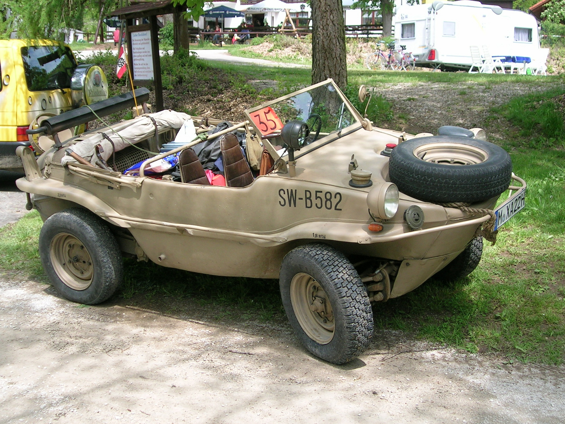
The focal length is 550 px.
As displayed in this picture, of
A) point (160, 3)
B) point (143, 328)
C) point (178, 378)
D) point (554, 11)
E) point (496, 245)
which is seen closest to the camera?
point (178, 378)

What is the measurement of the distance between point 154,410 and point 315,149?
2.21 meters

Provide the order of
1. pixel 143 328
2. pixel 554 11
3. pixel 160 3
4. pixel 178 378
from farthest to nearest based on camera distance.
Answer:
pixel 554 11
pixel 160 3
pixel 143 328
pixel 178 378

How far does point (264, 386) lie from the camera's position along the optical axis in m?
3.44

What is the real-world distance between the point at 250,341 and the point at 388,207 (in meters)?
1.51

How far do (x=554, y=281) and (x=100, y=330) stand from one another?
3723mm

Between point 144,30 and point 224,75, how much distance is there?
3865 millimetres

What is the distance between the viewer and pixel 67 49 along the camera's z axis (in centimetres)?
850

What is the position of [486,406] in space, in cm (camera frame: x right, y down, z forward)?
(116, 110, 314)

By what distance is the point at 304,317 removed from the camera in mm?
3877

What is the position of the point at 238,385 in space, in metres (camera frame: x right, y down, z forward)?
(-0.28, 1.09, 3.46)

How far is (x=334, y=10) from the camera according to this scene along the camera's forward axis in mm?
8398

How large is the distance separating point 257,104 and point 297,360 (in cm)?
762

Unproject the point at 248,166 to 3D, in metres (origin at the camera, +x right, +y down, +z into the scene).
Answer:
(-0.29, -0.39, 4.77)

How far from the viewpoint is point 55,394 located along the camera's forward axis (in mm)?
3422

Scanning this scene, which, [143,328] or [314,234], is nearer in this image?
[314,234]

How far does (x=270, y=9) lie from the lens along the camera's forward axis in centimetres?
3659

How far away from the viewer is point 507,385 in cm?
336

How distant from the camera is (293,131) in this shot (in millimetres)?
3686

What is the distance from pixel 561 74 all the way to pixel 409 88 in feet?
10.9

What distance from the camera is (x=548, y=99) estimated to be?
9.57m

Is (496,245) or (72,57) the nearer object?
(496,245)
